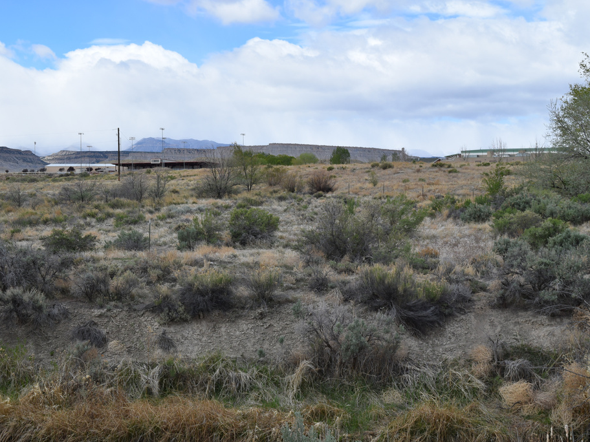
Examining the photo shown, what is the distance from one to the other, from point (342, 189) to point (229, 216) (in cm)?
1271

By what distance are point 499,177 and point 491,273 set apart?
14.6 m

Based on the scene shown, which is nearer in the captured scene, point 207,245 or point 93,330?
point 93,330

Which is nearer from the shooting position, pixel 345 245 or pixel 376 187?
pixel 345 245

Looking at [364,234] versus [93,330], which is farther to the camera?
[364,234]

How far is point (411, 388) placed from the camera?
19.0 feet

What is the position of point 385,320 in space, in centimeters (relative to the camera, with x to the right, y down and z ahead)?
(146, 161, 688)

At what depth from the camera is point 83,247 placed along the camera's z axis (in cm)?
1222

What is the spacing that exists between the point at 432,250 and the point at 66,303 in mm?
9270

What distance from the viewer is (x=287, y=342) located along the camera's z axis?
6.92 meters

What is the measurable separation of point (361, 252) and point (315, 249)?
49.5 inches

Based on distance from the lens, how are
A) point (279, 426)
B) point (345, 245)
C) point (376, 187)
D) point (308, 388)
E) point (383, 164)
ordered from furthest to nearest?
point (383, 164), point (376, 187), point (345, 245), point (308, 388), point (279, 426)

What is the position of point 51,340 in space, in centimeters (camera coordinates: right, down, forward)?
(-388, 190, 693)

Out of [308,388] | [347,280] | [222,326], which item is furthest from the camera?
[347,280]

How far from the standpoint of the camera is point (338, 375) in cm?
614

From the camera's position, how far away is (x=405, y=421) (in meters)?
4.87

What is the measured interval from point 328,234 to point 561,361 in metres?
6.72

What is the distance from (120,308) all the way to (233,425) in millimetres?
3850

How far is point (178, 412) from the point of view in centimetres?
509

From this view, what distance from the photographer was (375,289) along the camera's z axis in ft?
26.2

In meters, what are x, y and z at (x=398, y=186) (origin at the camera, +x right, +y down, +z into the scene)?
(7.34, -2.46, 30.13)

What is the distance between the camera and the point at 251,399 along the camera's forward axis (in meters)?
5.69

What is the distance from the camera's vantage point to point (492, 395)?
219 inches
